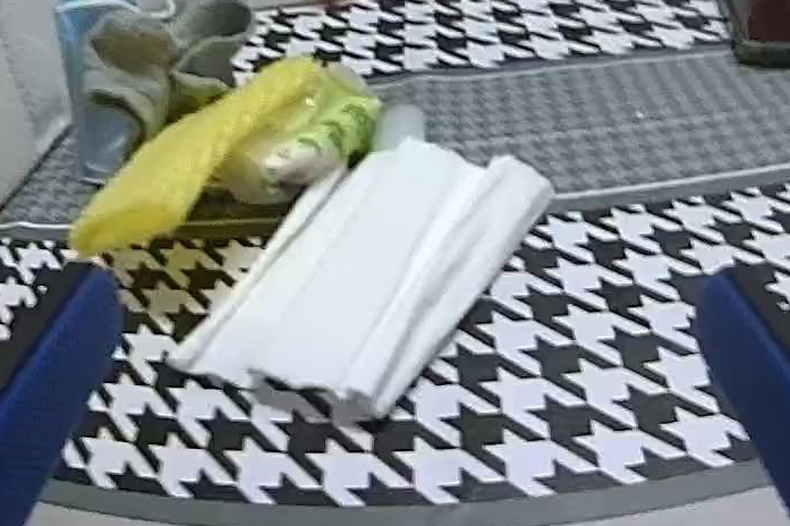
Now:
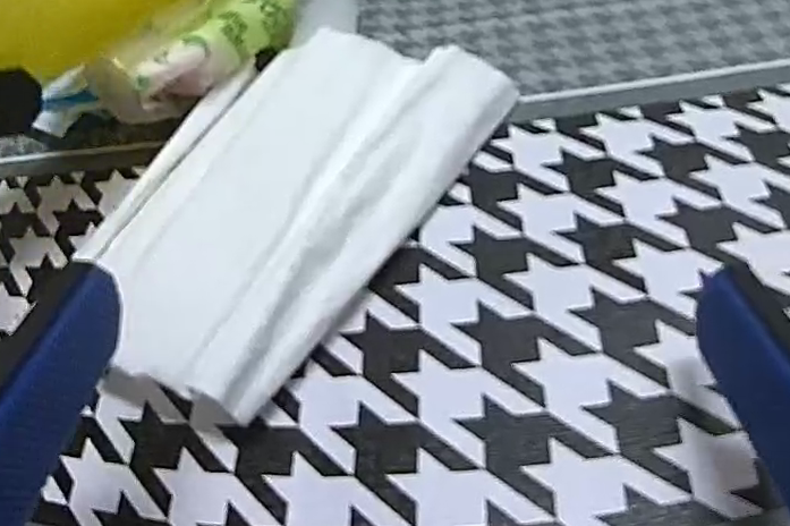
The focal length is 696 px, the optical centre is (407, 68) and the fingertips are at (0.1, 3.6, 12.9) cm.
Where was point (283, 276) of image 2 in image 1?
[407, 315]
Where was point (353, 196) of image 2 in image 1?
[449, 262]
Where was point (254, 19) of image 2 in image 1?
[350, 127]
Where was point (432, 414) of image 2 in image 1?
[510, 407]
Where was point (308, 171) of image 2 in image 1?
[411, 244]
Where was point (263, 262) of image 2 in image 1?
[386, 307]
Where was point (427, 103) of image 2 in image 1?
[493, 198]
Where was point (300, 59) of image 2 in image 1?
[395, 161]
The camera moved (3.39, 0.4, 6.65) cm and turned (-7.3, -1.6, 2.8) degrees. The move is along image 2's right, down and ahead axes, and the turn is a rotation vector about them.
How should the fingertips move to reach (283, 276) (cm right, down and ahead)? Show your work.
In image 1: (407, 315)
Lens distortion: small
With the camera's turn undone = (407, 315) rotated by (7.3, 1.6, -2.8) degrees = (436, 218)
Shift in x = 436 - 283 = 153 px
Pixels from centre = 436 - 407 = 29 px
Depth = (focal length × move right - pixels from centre × move ahead) / shift = (696 × 3.39 - 29 × 6.65) / 153 = (2359.44 - 192.85) / 153 = 2166.59 / 153 = 14.2 cm
Right of the camera ≈ -2.6 cm
Down from the camera ≈ 4.4 cm
From the fingertips = (right, down, depth) - fingertips = (-2.6, 4.4, 14.2) - (0.1, 3.6, 12.9) = (-2.7, 0.8, 1.3) cm
Between the fingers? maybe
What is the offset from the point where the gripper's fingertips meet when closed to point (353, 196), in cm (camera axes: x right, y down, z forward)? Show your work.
In image 1: (449, 262)
Lens distortion: small
With the camera's turn undone = (449, 262) rotated by (7.3, 1.6, -2.8) degrees = (474, 167)
Shift in x = 474 - 353 = 121 px
Pixels from centre = 474 - 407 = 67 px
Depth = (focal length × move right - pixels from centre × move ahead) / shift = (696 × 3.39 - 67 × 6.65) / 121 = (2359.44 - 445.55) / 121 = 1913.89 / 121 = 15.8 cm
Right of the camera = (x - centre x) × depth / focal length = (353 - 407) × 15.8 / 696 = -1.2 cm
Down from the camera = (y - centre y) × depth / focal length = (196 - 68) × 15.8 / 696 = 2.9 cm
From the fingertips = (right, down, depth) - fingertips = (-1.2, 2.9, 15.8) - (0.1, 3.6, 12.9) = (-1.3, -0.7, 2.9) cm
Between the fingers? no
